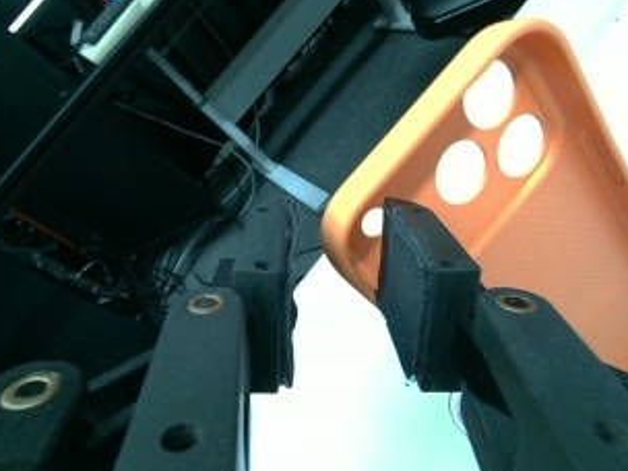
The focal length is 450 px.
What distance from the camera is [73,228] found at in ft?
5.02

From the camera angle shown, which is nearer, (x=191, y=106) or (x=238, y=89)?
(x=238, y=89)

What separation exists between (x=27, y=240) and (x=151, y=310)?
476 mm

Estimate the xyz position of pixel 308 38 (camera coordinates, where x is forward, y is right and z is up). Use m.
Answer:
(1.566, -0.019, 0.689)

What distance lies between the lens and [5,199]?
75.3 centimetres

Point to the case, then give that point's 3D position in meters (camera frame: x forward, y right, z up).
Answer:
(536, 207), at (0.115, 0.057, 0.007)

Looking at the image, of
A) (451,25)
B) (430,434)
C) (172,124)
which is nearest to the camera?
(430,434)

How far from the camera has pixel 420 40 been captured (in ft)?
5.12

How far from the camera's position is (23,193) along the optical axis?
2.529 ft

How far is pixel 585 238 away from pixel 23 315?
134.3 centimetres

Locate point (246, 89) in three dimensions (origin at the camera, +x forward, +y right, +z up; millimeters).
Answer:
(1518, -228, 493)

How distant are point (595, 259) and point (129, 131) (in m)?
1.36

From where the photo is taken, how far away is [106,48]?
3.369ft

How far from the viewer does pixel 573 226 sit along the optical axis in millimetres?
123

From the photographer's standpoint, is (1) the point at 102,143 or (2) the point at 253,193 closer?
(1) the point at 102,143

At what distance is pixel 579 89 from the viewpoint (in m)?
0.10

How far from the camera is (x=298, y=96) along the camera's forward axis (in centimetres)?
187.5

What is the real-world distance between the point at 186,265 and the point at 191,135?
0.49 meters
